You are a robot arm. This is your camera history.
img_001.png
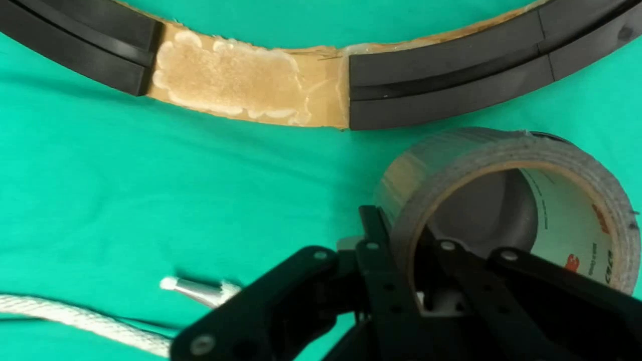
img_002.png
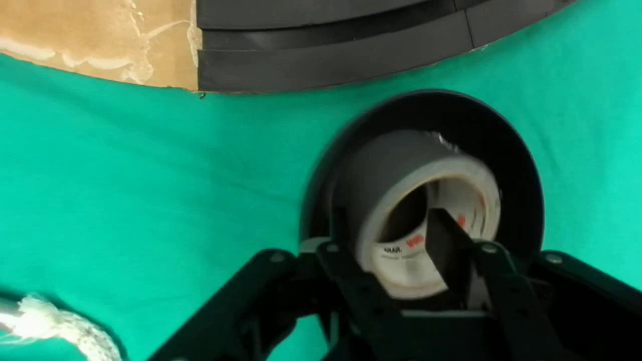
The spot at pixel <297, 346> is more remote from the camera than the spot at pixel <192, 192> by 45 millimeters.
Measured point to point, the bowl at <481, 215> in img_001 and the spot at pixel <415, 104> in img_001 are 149 millimeters apart.
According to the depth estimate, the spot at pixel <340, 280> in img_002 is 101 millimeters from the camera.
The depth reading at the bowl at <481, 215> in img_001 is 390 millimeters.
